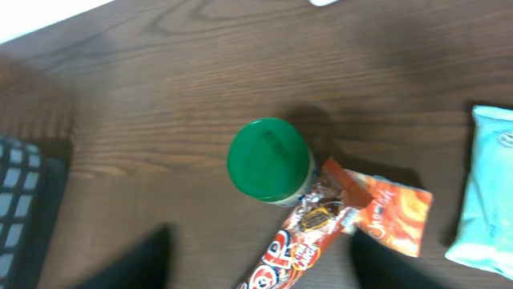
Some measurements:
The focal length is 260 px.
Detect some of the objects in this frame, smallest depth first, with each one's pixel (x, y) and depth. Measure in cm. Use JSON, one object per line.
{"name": "light blue packet", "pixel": [484, 240], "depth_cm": 19.2}
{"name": "green cup", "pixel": [268, 160], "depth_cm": 20.7}
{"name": "orange snack packet", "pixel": [396, 216], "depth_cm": 21.0}
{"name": "red snack bar", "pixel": [334, 201], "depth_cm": 22.4}

